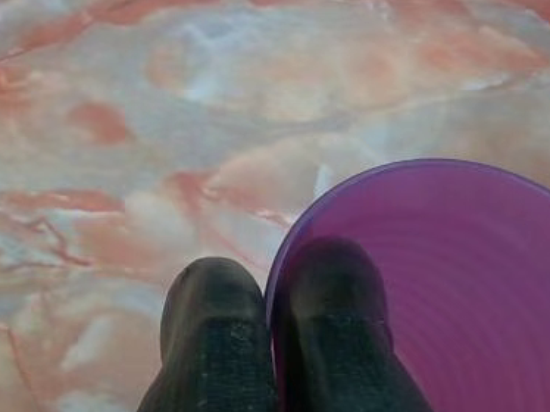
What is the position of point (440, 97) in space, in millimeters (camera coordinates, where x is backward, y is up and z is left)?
(-293, 50, -77)

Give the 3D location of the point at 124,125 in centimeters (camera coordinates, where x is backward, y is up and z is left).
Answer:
(-24.0, 3.2, 6.1)

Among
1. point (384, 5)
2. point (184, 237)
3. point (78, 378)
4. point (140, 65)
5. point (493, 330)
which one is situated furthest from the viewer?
point (384, 5)

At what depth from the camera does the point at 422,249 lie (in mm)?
127

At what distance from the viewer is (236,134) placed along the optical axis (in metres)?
0.25

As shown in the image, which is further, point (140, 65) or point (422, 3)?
point (422, 3)

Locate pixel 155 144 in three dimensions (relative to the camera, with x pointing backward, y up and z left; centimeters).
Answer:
(-23.7, 2.4, 4.8)

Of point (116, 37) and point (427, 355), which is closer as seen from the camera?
point (427, 355)

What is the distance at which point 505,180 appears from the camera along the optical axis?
113 mm

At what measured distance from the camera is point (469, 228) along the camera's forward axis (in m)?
0.12

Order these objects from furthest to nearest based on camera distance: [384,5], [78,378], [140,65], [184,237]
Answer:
1. [384,5]
2. [140,65]
3. [184,237]
4. [78,378]

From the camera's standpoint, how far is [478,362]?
0.13 metres

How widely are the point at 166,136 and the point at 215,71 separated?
0.05m

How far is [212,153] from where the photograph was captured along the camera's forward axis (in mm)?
241

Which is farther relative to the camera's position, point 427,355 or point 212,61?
point 212,61

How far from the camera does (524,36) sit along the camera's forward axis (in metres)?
0.34

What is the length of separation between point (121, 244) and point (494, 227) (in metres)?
0.13

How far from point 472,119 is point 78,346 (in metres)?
0.20

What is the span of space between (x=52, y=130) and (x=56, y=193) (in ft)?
0.10

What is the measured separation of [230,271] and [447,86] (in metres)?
0.24

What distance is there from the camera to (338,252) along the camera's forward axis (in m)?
0.10

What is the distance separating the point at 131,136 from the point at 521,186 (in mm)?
162

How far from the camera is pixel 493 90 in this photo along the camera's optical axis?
0.30 meters
